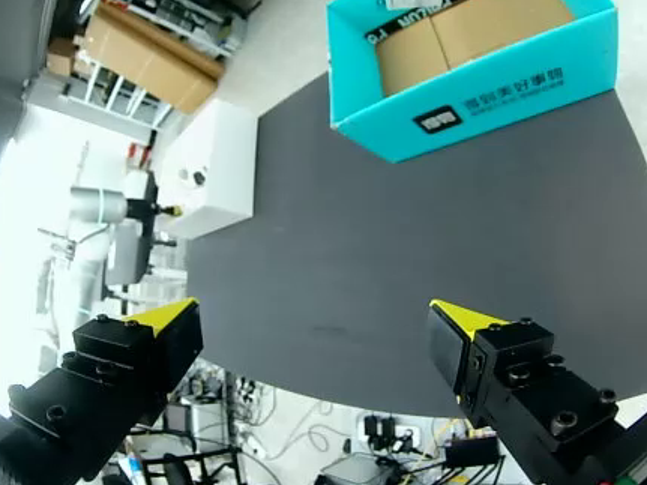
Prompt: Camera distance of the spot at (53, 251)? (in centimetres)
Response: 133.8 centimetres

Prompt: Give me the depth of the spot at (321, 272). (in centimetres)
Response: 60.0 centimetres

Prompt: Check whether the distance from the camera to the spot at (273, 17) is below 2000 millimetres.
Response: no

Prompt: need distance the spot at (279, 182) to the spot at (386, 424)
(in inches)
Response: 39.1 inches

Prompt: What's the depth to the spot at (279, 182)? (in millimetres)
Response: 731 millimetres

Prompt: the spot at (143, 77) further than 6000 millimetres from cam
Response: no

